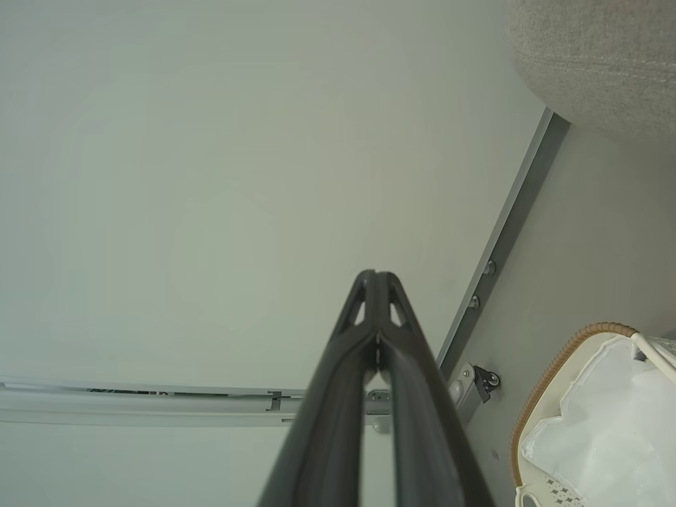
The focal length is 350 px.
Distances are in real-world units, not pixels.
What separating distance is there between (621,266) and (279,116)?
23.14 inches

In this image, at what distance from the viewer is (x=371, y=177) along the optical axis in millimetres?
634

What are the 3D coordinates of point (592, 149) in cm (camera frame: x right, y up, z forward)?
(44.7, 18.3, 56.2)

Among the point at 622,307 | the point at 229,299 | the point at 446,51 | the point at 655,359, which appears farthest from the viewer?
the point at 229,299

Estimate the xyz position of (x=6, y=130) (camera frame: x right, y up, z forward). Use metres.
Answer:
(-0.505, 0.188, 0.541)

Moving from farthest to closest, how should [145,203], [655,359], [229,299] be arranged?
[229,299]
[145,203]
[655,359]

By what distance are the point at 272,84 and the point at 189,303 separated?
0.461 metres

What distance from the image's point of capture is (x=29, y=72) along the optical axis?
0.507 metres

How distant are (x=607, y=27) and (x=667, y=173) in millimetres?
391

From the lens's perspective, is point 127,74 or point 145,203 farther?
point 145,203

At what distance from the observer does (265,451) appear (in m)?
0.730

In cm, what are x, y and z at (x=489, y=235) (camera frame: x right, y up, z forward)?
(32.6, 3.8, 71.3)

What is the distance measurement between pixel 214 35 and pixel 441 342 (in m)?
0.794

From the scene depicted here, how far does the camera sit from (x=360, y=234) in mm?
694

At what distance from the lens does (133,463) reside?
0.667m

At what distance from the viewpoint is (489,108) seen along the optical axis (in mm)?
583

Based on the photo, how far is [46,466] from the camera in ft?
2.085

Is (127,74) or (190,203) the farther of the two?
(190,203)

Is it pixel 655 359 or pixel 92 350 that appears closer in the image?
pixel 655 359

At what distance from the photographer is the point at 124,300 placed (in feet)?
2.342

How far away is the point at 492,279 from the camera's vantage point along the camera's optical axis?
2.672 feet

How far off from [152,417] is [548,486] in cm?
73.7

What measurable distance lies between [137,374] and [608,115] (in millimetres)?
957
